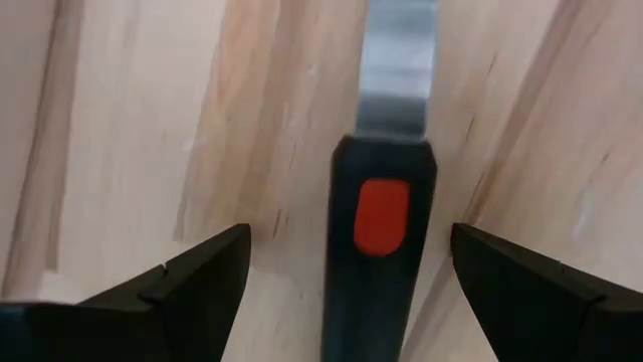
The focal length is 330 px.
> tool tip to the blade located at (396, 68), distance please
5.6 centimeters away.
